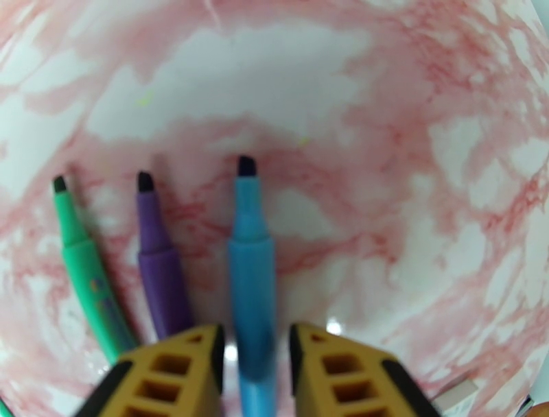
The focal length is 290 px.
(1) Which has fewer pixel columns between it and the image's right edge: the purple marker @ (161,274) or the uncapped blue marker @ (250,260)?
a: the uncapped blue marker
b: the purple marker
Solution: a
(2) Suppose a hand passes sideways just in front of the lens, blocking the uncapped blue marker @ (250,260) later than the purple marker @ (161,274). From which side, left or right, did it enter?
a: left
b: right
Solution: a
